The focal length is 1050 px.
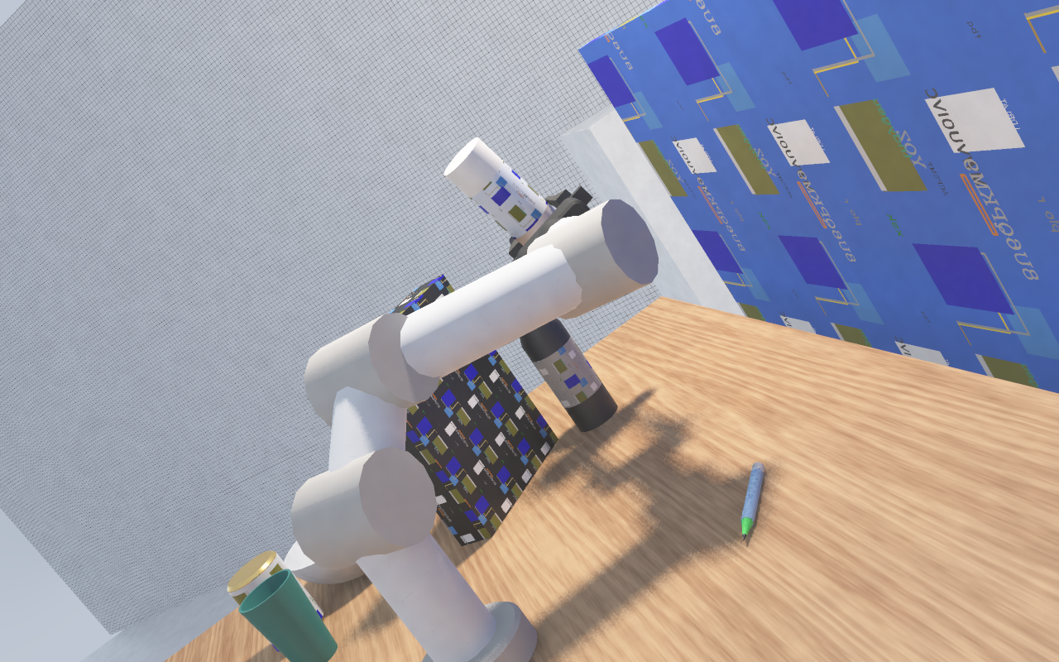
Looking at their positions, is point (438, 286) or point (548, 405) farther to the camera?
point (548, 405)

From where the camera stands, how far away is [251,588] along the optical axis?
1.28 m

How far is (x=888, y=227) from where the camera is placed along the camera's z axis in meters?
1.12

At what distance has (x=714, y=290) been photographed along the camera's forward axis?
10.792 ft

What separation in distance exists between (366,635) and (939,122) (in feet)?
2.70

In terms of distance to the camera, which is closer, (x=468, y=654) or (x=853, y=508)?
(x=853, y=508)

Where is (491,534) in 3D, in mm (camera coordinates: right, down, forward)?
(-46, 242, 1242)

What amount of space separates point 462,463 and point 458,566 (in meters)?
0.12

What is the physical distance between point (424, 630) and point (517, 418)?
1.498ft

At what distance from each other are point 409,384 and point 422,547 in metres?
0.15

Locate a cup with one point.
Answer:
(289, 619)

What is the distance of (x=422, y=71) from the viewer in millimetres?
3546

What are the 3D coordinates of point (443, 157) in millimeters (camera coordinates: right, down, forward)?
(-301, -608, 3668)

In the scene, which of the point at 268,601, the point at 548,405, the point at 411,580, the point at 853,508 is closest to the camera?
the point at 853,508

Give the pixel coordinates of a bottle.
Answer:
(498, 190)

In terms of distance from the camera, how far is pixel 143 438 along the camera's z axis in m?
4.84

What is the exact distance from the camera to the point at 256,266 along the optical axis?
13.663 ft

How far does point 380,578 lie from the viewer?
91.4 cm

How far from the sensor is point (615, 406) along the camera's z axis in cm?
136.4
